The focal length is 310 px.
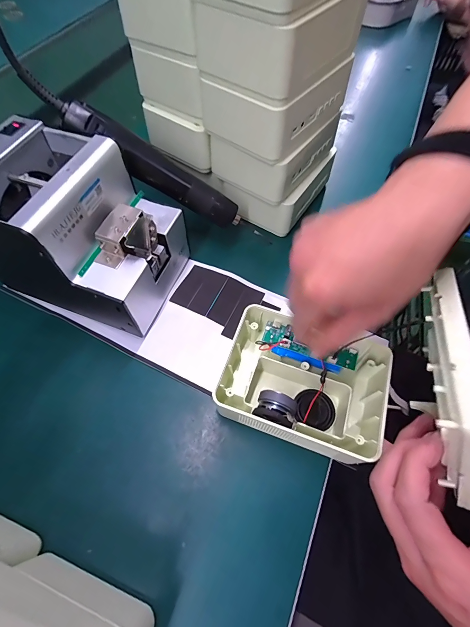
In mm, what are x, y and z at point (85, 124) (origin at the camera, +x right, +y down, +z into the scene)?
(-147, -186, 301)

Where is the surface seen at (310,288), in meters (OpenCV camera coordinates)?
(0.049, -0.017, 0.207)

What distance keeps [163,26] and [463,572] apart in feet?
1.552

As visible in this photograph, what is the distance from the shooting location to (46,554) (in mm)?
247

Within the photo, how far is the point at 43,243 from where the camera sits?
243mm

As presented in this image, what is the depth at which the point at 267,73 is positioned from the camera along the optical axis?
0.856 feet

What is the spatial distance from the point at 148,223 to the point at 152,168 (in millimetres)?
74

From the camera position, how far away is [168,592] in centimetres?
25.9

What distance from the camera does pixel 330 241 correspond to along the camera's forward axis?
0.692 feet

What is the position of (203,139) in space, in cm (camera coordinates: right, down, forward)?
(-3.7, -20.1, 35.7)

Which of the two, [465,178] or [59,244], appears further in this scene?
[59,244]

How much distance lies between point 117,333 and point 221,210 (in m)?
0.184

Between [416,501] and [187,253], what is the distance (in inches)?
12.81

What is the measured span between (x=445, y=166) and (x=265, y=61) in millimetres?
171

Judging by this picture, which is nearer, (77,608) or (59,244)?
(77,608)

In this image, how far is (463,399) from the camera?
0.165m

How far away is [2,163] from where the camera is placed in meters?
0.281

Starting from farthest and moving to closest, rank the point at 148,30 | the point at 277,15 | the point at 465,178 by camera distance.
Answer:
1. the point at 148,30
2. the point at 277,15
3. the point at 465,178

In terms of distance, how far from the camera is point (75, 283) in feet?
0.932

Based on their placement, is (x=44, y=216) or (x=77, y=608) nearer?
(x=77, y=608)

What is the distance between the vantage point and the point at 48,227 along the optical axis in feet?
0.803

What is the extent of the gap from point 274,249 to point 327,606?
0.424m

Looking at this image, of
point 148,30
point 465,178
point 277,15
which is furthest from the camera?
point 148,30
